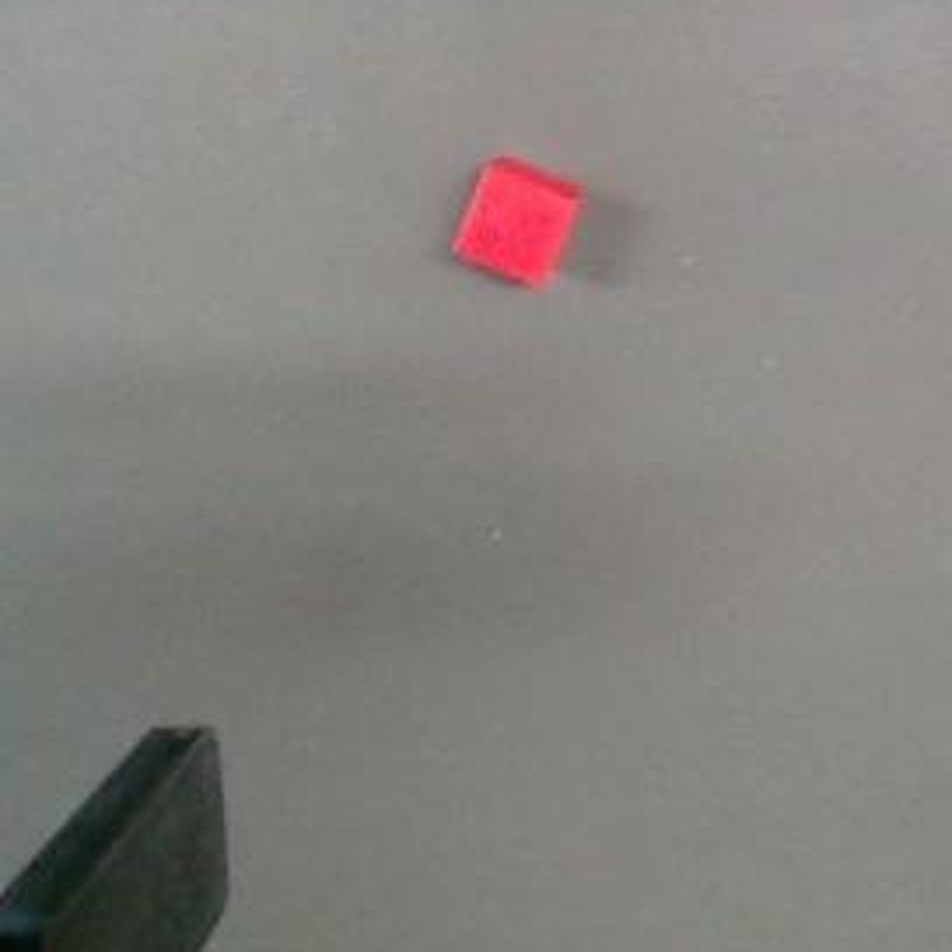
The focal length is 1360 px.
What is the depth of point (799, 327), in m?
0.545
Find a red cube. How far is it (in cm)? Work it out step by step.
Position in the image: (519, 215)
Endpoints: (498, 270), (538, 169)
Size in the image = √((538 - 498)² + (270 - 169)²) = 109 px
True size ≈ 4.1 cm
Depth = focal length · true size / size in the image = 1360 · 4.1 / 109 = 51.2 cm
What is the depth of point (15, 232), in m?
0.537
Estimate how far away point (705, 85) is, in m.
0.529
